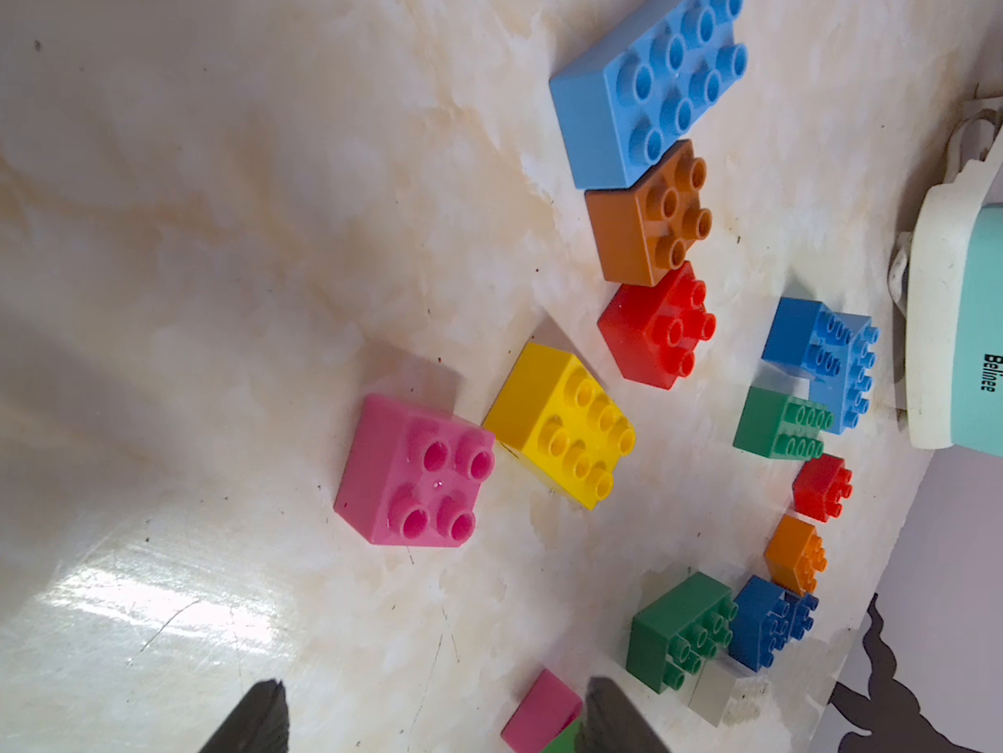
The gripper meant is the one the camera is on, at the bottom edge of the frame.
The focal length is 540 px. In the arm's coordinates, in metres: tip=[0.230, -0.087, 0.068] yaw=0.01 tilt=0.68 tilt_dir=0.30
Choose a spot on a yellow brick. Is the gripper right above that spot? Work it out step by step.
Yellow brick: at (562, 422)
Where the gripper would land: (293, 568)
Gap right in the picture ≈ 0.077 m
Gap up in the picture ≈ 0.026 m
Picture right, in the arm's axes = (cos(yaw), sin(yaw)) = (cos(0.01), sin(0.01)) = (1.000, 0.010)
Picture up, in the arm's axes = (-sin(yaw), cos(yaw)) = (-0.010, 1.000)
Move = gap right × picture right + gap up × picture up = 0.077 × (1.000, 0.010) + 0.026 × (-0.010, 1.000) = (0.077, 0.027) m
Goal = tip + move = (0.230, -0.087) + (0.077, 0.027) = (0.307, -0.060) m
Length of the move = √(0.077² + 0.027²) = 0.082 m
Lined up (within 0.02 m)? 0.082 ≥ 0.02, so no
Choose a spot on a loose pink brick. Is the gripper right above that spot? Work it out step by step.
Loose pink brick: at (414, 472)
Where the gripper would land: (293, 568)
Gap right in the picture ≈ 0.024 m
Gap up in the picture ≈ 0.025 m
Picture right, in the arm's axes = (cos(yaw), sin(yaw)) = (cos(0.01), sin(0.01)) = (1.000, 0.010)
Picture up, in the arm's axes = (-sin(yaw), cos(yaw)) = (-0.010, 1.000)
Move = gap right × picture right + gap up × picture up = 0.024 × (1.000, 0.010) + 0.025 × (-0.010, 1.000) = (0.024, 0.025) m
Goal = tip + move = (0.230, -0.087) + (0.024, 0.025) = (0.254, -0.062) m
Length of the move = √(0.024² + 0.025²) = 0.035 m
Lined up (within 0.02 m)? 0.035 ≥ 0.02, so no
